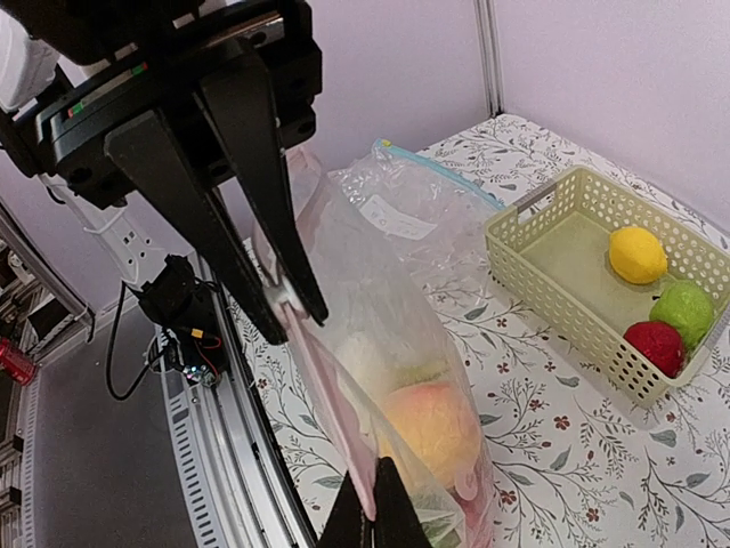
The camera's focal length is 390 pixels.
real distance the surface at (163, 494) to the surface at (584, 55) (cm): 94.2
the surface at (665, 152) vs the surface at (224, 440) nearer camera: surface at (224, 440)
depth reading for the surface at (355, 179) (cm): 58.0
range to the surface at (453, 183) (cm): 53.6
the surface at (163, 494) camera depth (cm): 39.0
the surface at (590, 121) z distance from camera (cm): 62.1
